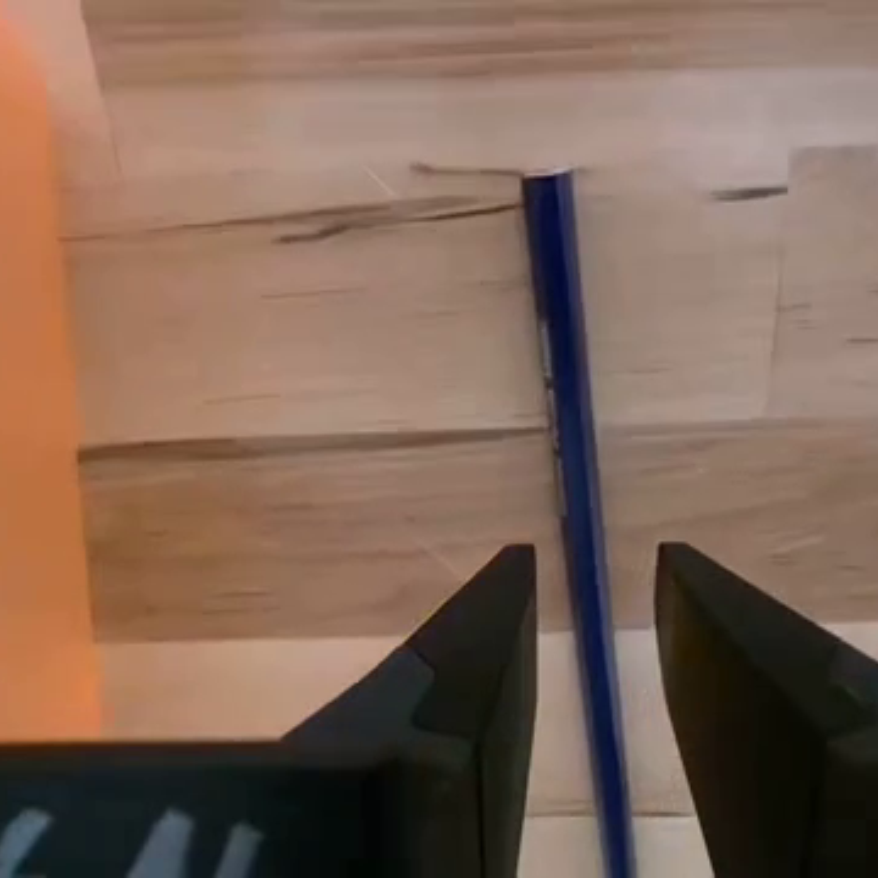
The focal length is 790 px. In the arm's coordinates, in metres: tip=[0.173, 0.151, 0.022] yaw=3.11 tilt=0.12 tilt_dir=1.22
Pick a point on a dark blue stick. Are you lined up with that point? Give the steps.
Dark blue stick: pixel (545, 186)
Going straight down, the gripper lands at: (599, 461)
Error right in the image ≈ -0.009 m
Error up in the image ≈ 0.046 m
Image right, in the arm's axes = (cos(yaw), sin(yaw)) = (cos(3.11), sin(3.11)) = (-1.000, 0.032)
Image up, in the arm's axes = (-sin(yaw), cos(yaw)) = (-0.032, -1.000)
Move = error right · image right + error up · image up = -0.009 · (-1.000, 0.032) + 0.046 · (-0.032, -1.000) = (0.008, -0.046) m
New position = tip + move = (0.173, 0.151) + (0.008, -0.046) = (0.181, 0.105) m
Distance to move = √(0.008² + (-0.046)²) = 0.047 m
Lined up (within 0.02 m)? 0.047 ≥ 0.02, so no
